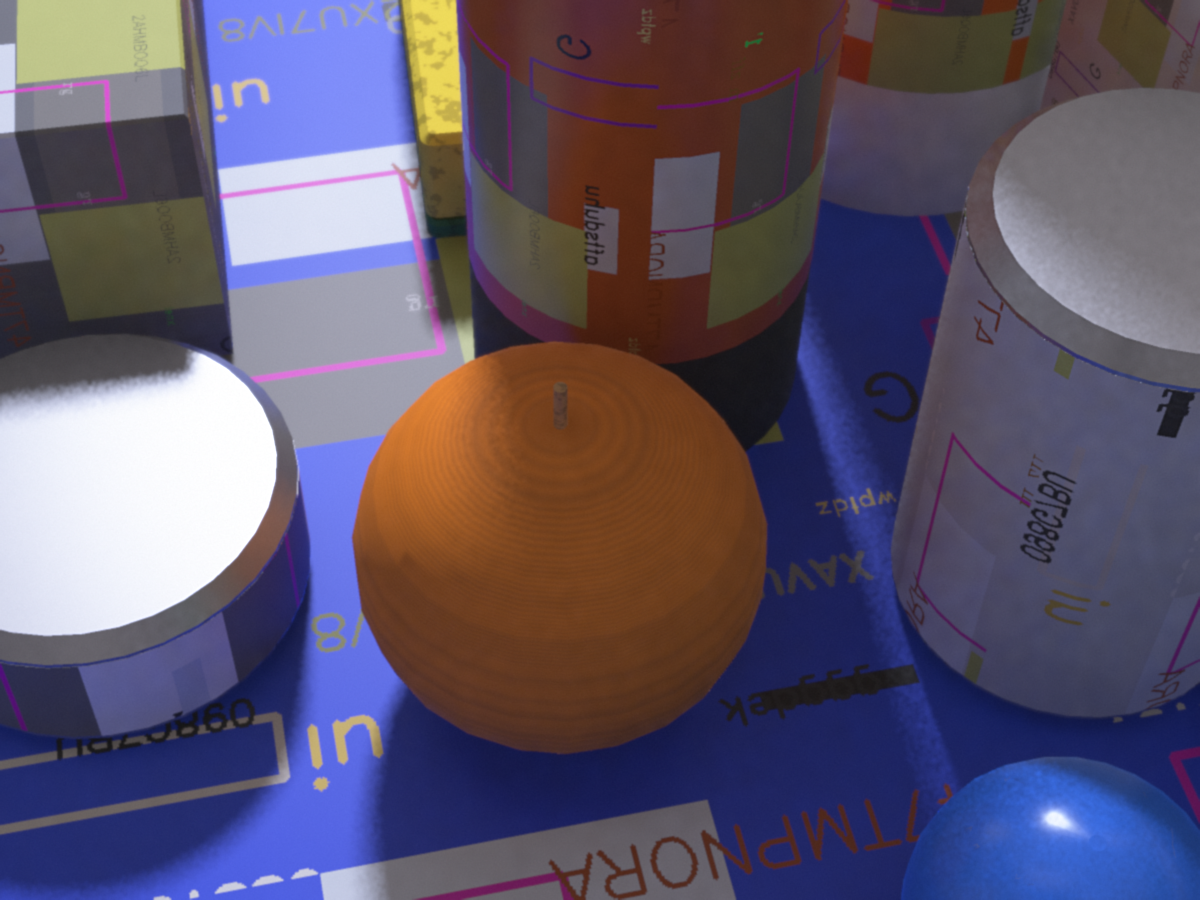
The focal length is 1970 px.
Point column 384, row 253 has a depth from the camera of 48.6 cm.
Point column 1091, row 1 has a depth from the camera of 43.9 cm.
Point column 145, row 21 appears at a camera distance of 42.5 cm.
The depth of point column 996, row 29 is 45.3 cm.
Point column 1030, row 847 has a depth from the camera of 32.4 cm.
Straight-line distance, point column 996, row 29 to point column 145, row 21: 19.2 cm.
